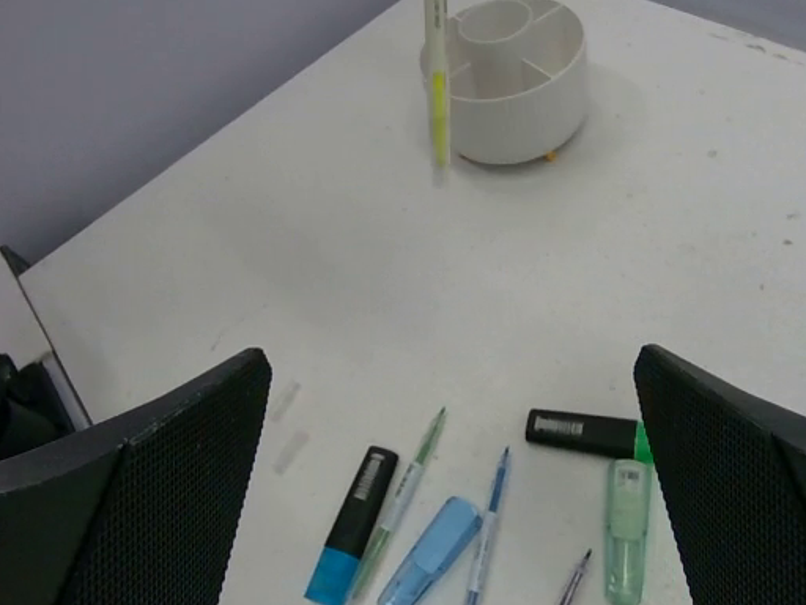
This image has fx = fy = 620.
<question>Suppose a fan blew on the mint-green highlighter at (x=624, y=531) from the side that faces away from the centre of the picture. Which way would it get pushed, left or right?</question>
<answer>left</answer>
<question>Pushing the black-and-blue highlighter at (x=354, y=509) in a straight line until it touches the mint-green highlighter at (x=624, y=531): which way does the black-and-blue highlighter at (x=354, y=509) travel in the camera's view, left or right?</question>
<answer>right</answer>
